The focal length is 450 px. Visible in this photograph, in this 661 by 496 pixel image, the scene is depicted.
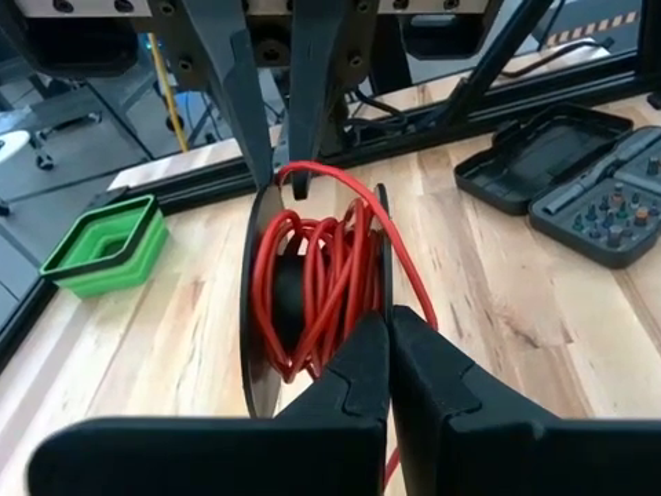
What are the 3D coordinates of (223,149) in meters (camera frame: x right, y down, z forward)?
(-0.167, -0.155, 0.712)

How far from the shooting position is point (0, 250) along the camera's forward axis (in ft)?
8.26

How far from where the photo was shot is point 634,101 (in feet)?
1.53

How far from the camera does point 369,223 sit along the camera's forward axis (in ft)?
0.39

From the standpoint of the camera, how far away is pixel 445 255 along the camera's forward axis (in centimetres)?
39.4

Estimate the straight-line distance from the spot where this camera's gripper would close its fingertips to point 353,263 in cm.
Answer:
1.9

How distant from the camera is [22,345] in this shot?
0.51 m

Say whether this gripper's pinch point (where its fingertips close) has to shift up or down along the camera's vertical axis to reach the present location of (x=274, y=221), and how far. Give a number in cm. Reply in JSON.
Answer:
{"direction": "up", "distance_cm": 2.8}

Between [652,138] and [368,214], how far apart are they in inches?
15.46

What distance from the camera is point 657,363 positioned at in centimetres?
26.3

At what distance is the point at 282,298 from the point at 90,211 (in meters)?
0.56

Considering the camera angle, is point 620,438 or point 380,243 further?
point 380,243

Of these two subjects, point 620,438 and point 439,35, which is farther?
point 439,35

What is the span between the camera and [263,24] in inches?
6.76

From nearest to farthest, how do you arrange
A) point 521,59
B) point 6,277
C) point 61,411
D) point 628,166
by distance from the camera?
1. point 628,166
2. point 61,411
3. point 521,59
4. point 6,277

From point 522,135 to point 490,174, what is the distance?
68 mm

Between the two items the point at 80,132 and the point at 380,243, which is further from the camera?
the point at 80,132

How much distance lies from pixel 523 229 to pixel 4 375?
539 millimetres

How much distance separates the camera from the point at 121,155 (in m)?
2.99

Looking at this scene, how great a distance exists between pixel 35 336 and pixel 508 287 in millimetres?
504

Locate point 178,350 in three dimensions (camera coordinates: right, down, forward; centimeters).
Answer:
(-14.0, 9.5, 41.7)

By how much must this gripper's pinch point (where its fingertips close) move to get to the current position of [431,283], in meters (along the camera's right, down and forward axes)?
(0.071, 0.010, 0.265)

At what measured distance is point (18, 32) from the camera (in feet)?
0.52

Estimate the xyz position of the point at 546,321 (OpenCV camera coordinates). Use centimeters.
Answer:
(15.3, 5.2, 31.0)

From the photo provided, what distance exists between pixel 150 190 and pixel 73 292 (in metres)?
0.19

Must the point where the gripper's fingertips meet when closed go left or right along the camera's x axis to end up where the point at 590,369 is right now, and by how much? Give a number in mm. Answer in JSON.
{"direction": "right", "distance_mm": 150}

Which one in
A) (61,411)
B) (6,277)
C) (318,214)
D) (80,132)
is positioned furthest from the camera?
(80,132)
